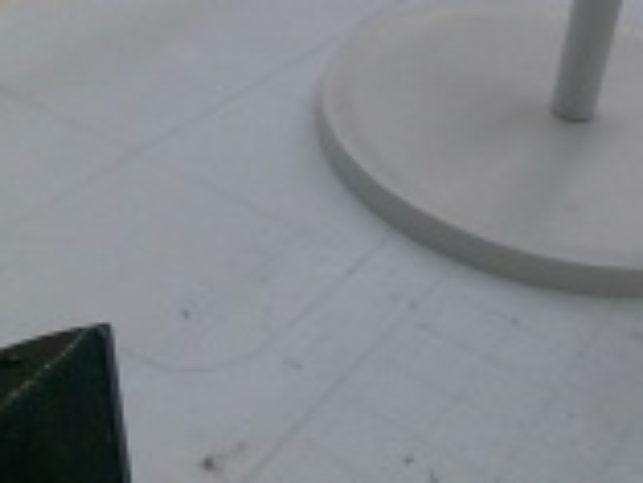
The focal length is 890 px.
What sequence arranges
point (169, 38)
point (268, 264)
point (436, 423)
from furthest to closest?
point (169, 38) → point (268, 264) → point (436, 423)

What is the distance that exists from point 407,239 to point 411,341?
51mm

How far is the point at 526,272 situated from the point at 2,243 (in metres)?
0.170

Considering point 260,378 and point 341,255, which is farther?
point 341,255

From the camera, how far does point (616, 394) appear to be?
0.258 metres

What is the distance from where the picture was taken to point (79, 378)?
0.297 ft

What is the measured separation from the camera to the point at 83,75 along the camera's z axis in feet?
1.278

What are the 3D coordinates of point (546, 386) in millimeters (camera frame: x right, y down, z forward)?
(68, 44, 260)

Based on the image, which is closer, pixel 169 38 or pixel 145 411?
pixel 145 411

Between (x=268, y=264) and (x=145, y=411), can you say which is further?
(x=268, y=264)

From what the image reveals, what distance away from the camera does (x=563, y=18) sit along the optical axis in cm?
44.1

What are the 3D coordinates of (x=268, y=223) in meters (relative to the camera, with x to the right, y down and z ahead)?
(-0.017, -0.006, 0.318)

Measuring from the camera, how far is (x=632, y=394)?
0.846 ft

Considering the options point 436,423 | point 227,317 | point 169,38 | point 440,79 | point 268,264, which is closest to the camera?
point 436,423

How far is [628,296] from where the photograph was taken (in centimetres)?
29.2

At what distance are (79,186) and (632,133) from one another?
0.215m

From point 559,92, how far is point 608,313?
113 mm

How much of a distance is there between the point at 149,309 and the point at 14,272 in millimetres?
44

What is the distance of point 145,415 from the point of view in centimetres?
24.8

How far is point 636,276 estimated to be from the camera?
0.948ft

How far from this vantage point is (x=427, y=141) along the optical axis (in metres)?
0.344

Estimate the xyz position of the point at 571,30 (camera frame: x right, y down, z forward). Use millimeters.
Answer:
(98, -83, 345)

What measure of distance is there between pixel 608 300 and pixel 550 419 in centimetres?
6.1
